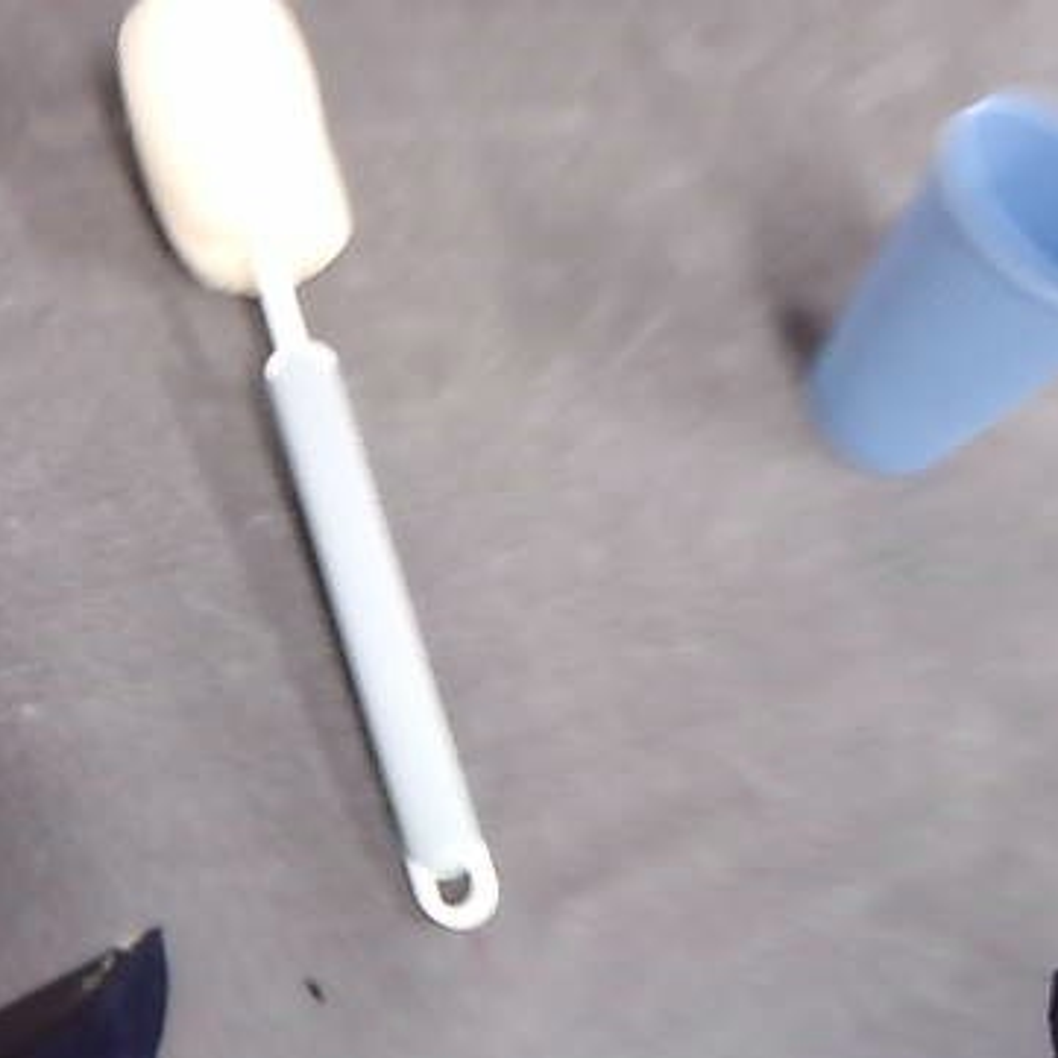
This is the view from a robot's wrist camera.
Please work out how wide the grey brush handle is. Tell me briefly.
Somewhere near 0.020 meters.
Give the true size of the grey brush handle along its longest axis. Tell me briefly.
About 0.170 meters.
